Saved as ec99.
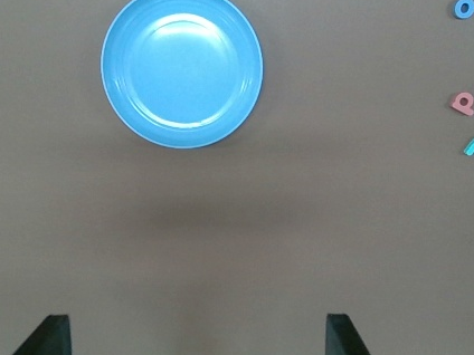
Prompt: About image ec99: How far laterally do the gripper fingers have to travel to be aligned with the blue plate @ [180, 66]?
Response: 4.9cm to the left

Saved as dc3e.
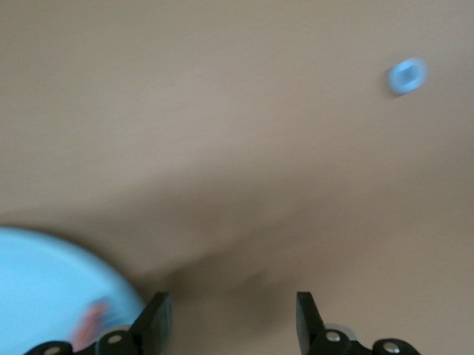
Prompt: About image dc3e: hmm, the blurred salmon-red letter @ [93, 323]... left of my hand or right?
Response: left

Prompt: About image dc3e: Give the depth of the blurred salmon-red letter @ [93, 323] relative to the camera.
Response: 20.0cm

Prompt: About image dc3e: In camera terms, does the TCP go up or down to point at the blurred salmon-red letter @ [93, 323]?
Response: down

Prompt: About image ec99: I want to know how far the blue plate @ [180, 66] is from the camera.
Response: 54.4cm

